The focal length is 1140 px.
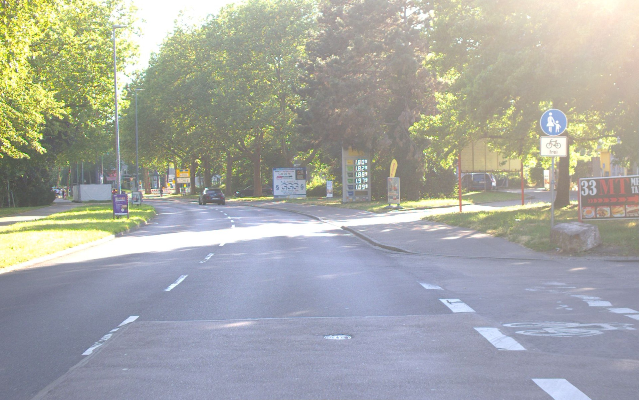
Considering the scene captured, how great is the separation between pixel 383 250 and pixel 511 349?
15991 millimetres

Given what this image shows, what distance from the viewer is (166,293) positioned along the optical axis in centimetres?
1623

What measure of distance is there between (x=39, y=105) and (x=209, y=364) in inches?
2020

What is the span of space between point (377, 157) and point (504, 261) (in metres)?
49.1

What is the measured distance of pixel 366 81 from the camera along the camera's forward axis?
207 feet

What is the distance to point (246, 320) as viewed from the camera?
12919 millimetres

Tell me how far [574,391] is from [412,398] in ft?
4.02

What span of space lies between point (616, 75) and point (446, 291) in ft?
46.4

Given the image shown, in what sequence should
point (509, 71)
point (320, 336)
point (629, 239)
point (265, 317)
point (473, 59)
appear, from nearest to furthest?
1. point (320, 336)
2. point (265, 317)
3. point (629, 239)
4. point (509, 71)
5. point (473, 59)

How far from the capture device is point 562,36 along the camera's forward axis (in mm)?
32065

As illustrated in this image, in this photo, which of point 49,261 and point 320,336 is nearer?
point 320,336

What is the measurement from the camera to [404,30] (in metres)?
64.1

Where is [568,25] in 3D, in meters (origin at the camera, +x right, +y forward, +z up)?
(6.97, 31.66, 4.69)

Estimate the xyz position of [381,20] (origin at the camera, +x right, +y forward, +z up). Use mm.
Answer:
(3702, 65585, 9983)

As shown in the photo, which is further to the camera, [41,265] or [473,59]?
[473,59]

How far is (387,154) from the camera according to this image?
71.9 m

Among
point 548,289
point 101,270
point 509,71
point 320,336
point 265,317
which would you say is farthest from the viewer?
point 509,71

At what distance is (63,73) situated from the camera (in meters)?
65.9

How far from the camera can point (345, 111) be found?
65749mm

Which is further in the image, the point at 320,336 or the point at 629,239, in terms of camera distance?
the point at 629,239

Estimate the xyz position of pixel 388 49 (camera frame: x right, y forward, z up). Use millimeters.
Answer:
(3973, 63261, 8051)

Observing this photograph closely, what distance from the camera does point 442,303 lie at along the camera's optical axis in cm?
1440

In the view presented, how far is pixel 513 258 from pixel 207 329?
40.4ft
